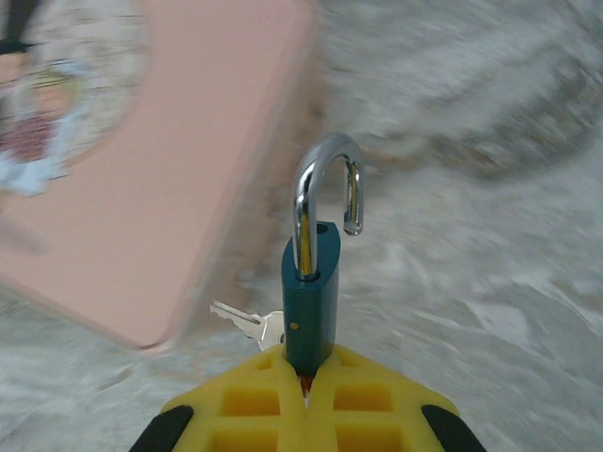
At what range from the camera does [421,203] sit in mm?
229

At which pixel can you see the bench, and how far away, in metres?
[490,282], 0.214 metres

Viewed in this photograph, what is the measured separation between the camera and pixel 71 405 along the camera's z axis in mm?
234

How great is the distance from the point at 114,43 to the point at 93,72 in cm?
1.8

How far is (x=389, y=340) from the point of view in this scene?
21.6cm

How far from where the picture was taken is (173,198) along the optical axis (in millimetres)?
159

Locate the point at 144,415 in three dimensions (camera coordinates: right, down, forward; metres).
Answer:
(-0.098, 0.118, 0.226)

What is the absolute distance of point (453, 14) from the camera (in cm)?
25.3

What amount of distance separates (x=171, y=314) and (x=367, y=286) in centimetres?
11.9

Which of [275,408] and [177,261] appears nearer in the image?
[275,408]

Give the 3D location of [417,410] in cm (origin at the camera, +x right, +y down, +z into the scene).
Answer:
(1.9, 3.1, 6.2)

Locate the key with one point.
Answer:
(243, 323)

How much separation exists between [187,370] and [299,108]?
171 mm

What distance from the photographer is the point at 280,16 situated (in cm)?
17.0

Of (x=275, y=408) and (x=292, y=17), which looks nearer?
(x=275, y=408)

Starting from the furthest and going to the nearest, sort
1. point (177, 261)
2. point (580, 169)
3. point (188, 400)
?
1. point (580, 169)
2. point (177, 261)
3. point (188, 400)

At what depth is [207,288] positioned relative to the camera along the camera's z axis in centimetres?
15.7

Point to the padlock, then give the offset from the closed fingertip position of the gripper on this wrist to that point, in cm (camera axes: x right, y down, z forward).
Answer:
(309,292), offset (0.0, -2.3, -2.3)

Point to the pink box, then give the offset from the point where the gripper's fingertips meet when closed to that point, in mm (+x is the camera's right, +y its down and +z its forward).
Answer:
(160, 188), offset (-63, -52, 67)

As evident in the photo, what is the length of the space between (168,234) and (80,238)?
1.64 inches

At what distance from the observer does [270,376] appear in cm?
7.5
